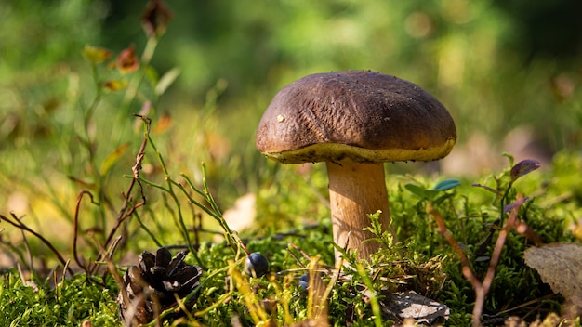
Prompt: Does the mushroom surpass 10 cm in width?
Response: no

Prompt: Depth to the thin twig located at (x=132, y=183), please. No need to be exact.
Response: 29 cm

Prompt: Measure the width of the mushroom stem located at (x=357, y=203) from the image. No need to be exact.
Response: 2 cm

